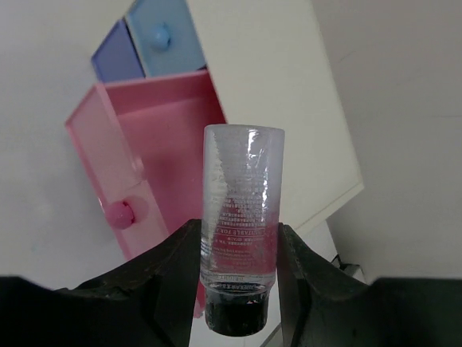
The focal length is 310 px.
**Question:** To reach the black-capped bottle, which way would the pink drawer seen at (167,132) need to slide across the image, right or left?
**Answer:** right

**Question:** So the gripper opens to 4.9 cm. Is the black-capped bottle too wide for it? (Y/N)
**Answer:** N

**Question:** Relative to the black-capped bottle, is the pink drawer seen at (167,132) up or down in the image?
**Answer:** up

